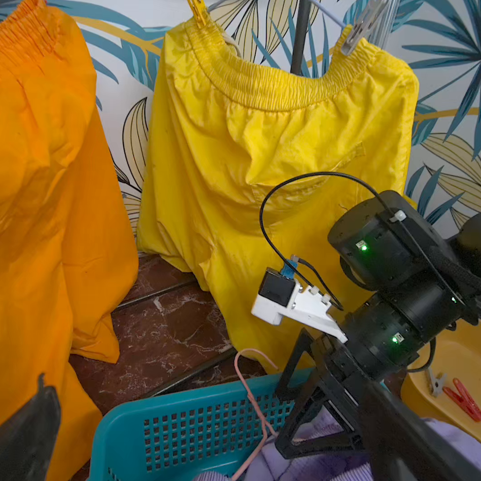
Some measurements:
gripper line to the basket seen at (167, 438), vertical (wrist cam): Down by 29cm
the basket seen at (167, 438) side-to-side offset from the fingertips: Left by 5cm
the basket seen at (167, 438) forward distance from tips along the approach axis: 15cm
